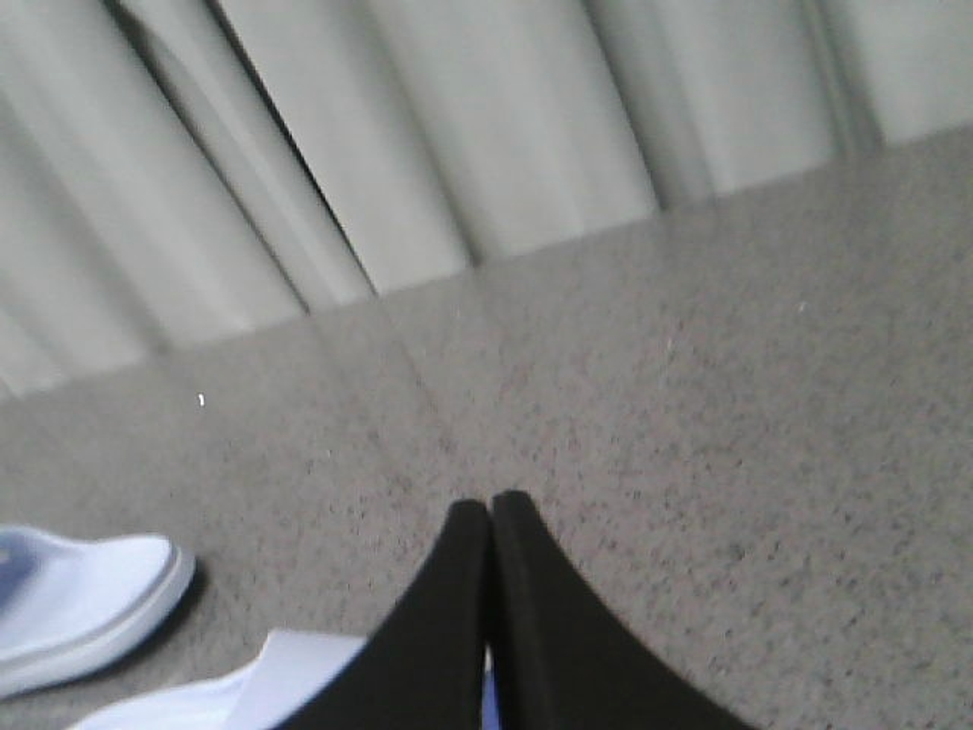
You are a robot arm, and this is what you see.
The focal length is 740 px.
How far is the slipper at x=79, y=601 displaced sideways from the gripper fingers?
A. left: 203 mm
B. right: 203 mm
A. left: 203 mm

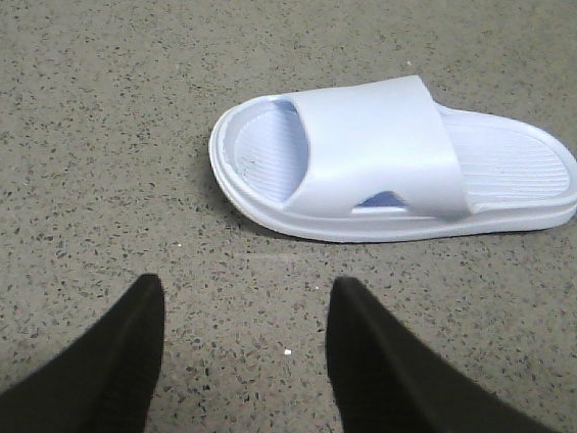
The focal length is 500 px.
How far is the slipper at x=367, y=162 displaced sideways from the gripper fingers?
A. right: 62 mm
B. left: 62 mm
A. right: 62 mm

